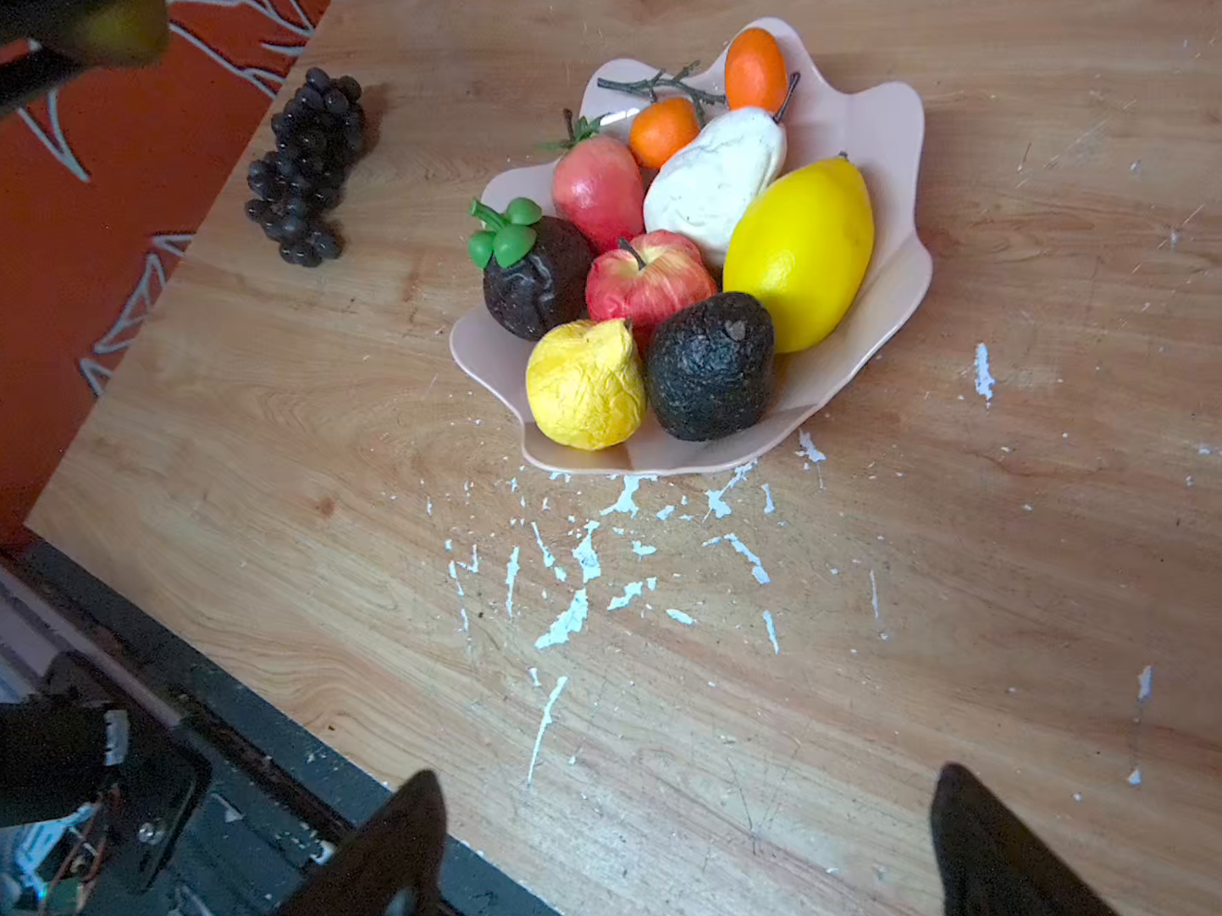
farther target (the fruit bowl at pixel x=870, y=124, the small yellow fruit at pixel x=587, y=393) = the fruit bowl
